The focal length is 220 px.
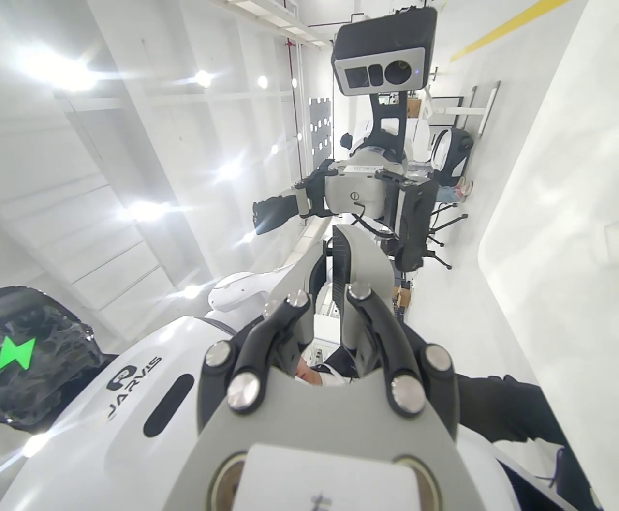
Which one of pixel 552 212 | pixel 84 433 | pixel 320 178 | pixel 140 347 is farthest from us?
pixel 140 347

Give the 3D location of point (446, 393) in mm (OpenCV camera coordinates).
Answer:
(34, 44, 62)

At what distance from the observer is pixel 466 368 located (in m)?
1.951

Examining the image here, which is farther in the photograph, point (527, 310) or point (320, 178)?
point (527, 310)

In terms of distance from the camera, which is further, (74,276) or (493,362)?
(74,276)

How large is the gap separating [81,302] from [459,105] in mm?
5280

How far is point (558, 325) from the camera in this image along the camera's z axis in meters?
0.273

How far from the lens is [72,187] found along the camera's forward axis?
2349mm

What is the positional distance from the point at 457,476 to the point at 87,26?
4130 mm

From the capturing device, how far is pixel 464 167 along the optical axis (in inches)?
100.07

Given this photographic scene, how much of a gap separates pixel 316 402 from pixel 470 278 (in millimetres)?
2513

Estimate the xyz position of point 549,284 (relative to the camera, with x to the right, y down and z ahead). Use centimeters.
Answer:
(30.5, 6.3, 29.7)

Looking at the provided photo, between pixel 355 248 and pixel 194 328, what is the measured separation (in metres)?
0.419

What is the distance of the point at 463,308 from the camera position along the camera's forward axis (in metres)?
2.169

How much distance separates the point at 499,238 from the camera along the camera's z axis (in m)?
0.438

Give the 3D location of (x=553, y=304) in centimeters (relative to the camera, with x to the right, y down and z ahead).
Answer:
(29.9, 8.7, 28.6)

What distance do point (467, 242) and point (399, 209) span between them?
2.557 m

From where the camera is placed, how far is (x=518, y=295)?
35.7cm

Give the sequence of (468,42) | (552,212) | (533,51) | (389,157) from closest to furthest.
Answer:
(389,157)
(552,212)
(533,51)
(468,42)

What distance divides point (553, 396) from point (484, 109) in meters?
2.688

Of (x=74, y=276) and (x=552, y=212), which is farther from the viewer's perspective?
(x=74, y=276)

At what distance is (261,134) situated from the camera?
4481 millimetres

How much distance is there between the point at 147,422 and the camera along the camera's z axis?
27.0cm
